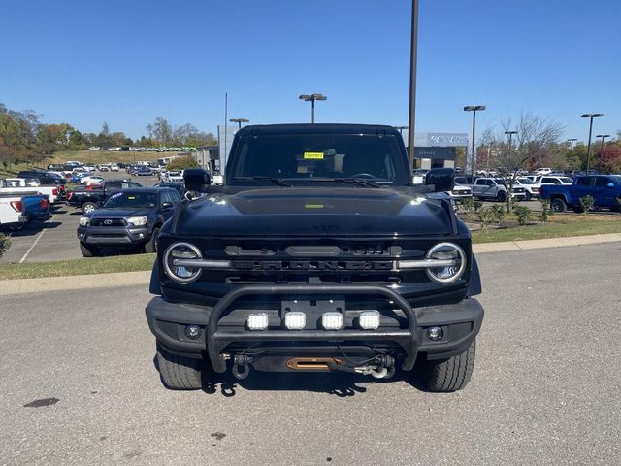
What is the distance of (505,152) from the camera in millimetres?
26375

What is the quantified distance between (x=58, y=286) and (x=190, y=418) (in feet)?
16.7

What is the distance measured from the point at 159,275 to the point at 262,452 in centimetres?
124

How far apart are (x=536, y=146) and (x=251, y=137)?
82.1ft

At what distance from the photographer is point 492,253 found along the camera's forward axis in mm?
10859

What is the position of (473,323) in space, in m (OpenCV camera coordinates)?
(0.98, 0.54, 3.27)

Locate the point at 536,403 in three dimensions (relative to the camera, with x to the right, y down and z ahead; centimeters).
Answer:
(158, 120, 382)

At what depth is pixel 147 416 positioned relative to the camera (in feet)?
12.0

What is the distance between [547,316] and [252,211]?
403 centimetres

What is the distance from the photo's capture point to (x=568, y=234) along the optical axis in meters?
13.1

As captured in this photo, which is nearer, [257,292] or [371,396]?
[257,292]

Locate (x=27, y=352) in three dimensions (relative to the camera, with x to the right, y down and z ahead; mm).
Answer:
(-2607, 1104, 5016)

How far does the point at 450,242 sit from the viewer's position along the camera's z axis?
3266 mm

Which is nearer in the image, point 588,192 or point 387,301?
point 387,301

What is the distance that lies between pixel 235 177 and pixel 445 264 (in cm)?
231

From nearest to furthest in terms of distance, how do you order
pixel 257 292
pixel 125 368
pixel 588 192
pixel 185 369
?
pixel 257 292
pixel 185 369
pixel 125 368
pixel 588 192

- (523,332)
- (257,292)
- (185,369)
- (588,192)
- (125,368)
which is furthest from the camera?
(588,192)

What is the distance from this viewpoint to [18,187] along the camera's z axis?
20.9 metres

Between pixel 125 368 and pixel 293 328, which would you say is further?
pixel 125 368

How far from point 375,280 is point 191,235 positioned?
1134 mm

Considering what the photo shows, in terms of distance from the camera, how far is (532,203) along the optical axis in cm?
3281

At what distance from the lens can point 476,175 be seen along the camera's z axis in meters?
55.1

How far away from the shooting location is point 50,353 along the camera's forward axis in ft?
16.3
